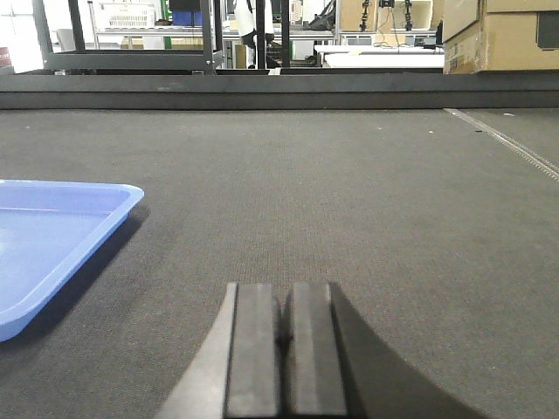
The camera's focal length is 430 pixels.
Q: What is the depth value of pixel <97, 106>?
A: 1.038 meters
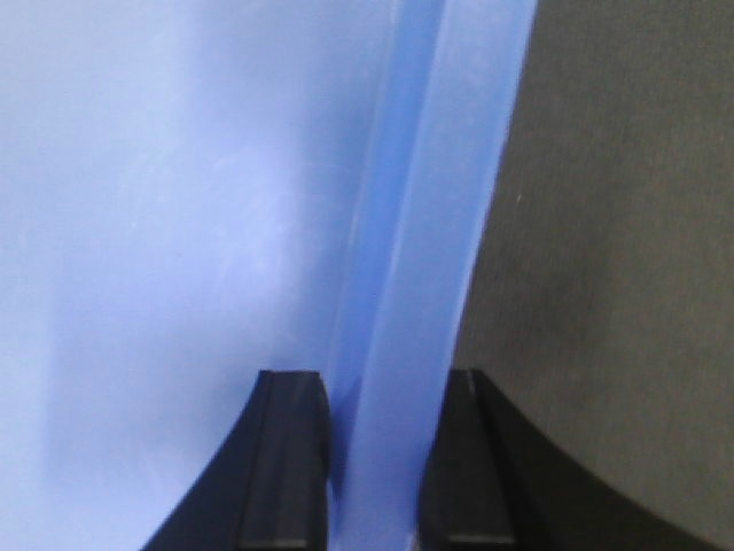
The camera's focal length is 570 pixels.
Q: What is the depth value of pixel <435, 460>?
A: 0.087 meters
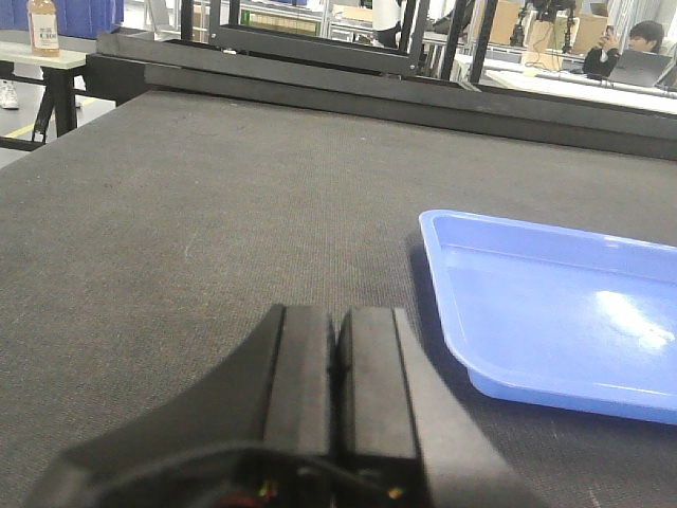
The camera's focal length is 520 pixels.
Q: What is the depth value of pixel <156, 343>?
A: 0.327 meters
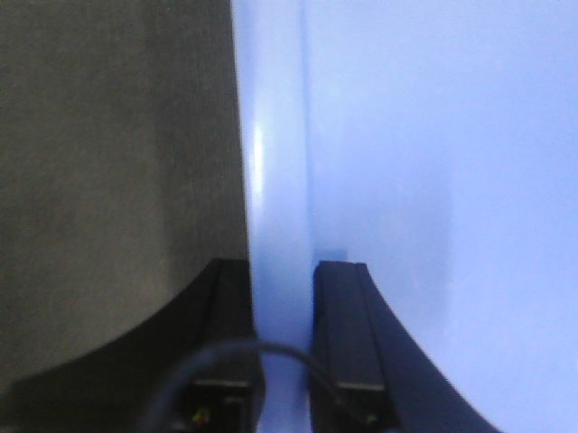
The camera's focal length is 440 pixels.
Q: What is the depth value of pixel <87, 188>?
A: 0.252 meters
